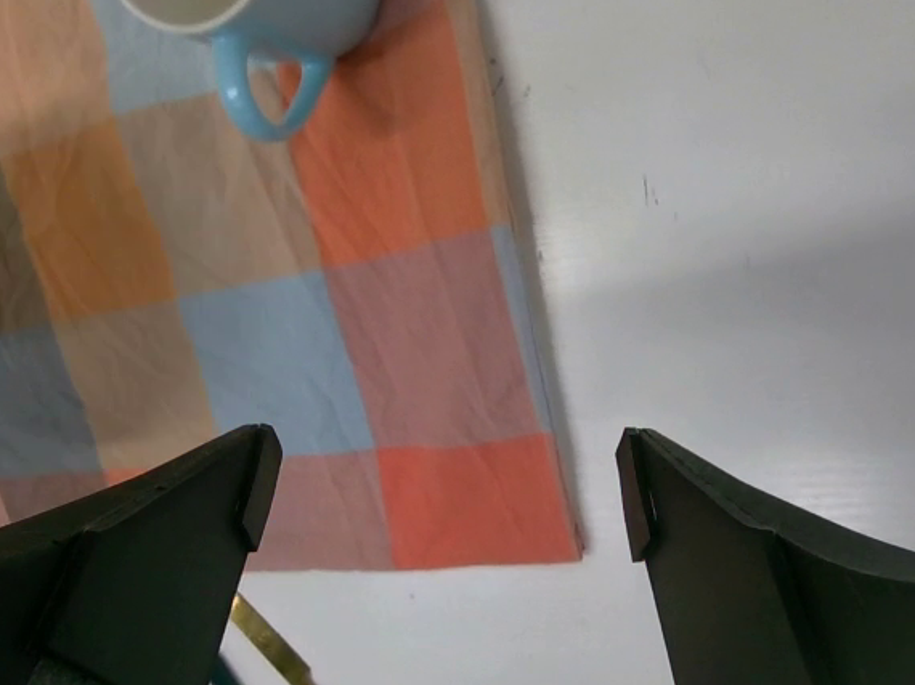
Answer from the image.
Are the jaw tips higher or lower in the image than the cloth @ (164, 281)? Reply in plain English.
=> In the image, the jaw tips appear lower than the cloth @ (164, 281).
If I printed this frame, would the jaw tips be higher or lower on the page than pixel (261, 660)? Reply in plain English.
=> In the frame, the jaw tips appear higher than pixel (261, 660).
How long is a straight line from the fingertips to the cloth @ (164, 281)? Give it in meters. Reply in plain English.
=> The straight-line distance between the gripper tips and the cloth is 0.283 m.
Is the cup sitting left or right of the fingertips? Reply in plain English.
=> Compared with the jaws, the cup is off to the left.
